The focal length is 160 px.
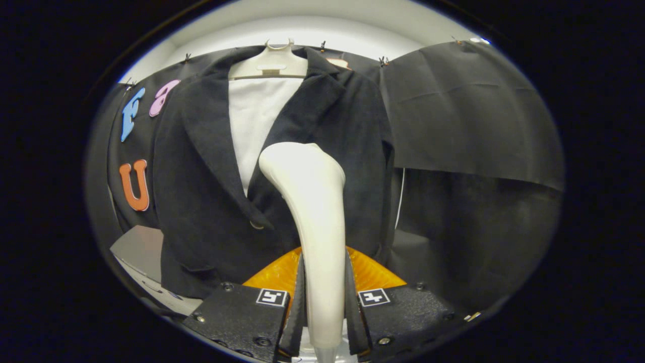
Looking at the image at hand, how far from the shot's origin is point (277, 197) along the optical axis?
0.186 m

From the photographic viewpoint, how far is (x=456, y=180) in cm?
50.8

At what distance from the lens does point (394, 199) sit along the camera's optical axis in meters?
0.863

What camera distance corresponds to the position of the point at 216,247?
0.152 meters

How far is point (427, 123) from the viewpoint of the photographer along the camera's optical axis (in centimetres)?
53.7

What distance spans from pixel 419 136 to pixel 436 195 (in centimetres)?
31.2

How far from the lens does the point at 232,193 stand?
0.145 meters

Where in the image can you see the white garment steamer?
[312,212]

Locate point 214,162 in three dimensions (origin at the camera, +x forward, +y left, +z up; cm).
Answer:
(13.7, 11.6, 2.6)

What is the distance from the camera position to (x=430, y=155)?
1.806 feet

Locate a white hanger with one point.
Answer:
(269, 63)

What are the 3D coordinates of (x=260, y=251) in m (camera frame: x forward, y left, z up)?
(0.173, 0.083, -0.097)

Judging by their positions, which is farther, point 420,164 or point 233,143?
point 420,164

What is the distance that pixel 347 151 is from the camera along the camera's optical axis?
20.5 centimetres

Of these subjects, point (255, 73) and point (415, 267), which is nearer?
point (255, 73)

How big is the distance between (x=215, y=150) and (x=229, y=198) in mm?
62

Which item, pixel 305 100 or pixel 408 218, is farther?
pixel 408 218

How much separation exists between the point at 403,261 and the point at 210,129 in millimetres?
1040

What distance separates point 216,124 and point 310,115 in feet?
0.378

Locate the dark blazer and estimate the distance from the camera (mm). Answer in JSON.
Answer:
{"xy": [201, 201], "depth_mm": 146}
